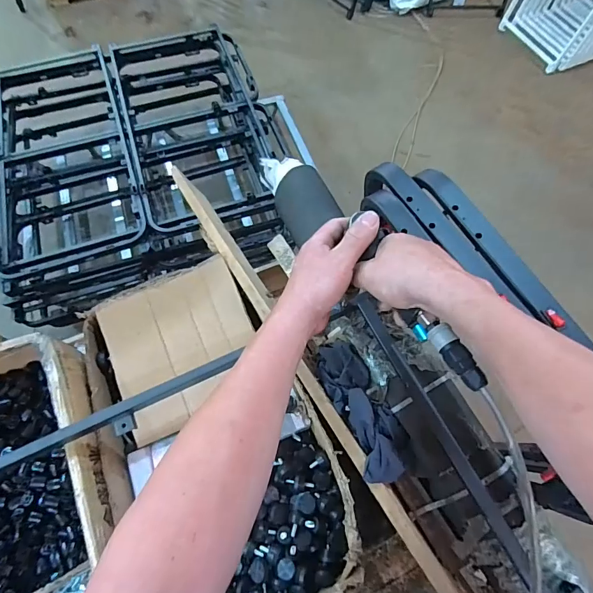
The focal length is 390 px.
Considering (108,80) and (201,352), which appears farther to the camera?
(108,80)

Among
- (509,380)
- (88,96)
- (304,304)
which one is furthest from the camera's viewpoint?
(88,96)

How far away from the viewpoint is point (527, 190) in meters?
1.74

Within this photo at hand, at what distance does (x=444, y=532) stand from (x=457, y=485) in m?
0.08

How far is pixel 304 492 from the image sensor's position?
0.61 metres

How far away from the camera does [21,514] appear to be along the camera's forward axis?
2.085 ft

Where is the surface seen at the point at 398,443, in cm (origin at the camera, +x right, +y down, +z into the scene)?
(15.5, 22.2, 58.3)

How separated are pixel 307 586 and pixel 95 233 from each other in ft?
5.53

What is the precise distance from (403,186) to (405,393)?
30.3 centimetres

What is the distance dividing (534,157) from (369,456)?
1756mm

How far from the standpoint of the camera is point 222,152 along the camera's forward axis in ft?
5.77

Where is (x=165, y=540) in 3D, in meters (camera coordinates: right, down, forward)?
(-0.090, 0.167, 0.265)

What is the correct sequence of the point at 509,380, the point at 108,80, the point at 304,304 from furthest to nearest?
the point at 108,80, the point at 304,304, the point at 509,380

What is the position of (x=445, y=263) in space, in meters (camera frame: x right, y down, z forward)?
(0.138, -0.030, 0.357)

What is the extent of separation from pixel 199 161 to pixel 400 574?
1.76m

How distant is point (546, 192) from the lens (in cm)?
168.5

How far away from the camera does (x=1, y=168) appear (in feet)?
4.51

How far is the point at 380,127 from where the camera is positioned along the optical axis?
205.3 centimetres

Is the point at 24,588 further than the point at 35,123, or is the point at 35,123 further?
the point at 35,123

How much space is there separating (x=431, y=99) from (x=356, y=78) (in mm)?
427

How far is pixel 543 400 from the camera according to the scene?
0.28m

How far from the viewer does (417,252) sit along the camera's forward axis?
37.3 centimetres

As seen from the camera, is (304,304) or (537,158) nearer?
(304,304)
